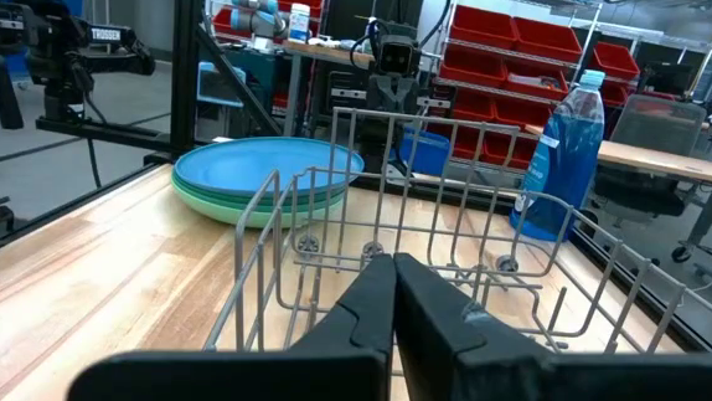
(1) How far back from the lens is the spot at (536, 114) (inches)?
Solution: 143.6 inches
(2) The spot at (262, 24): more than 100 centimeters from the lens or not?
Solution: Yes
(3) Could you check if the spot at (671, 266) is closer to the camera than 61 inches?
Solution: No
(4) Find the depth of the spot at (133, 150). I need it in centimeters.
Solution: 78.7 centimeters
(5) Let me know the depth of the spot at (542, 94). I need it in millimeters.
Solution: 3501 millimeters
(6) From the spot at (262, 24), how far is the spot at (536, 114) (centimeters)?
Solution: 250.3 centimeters
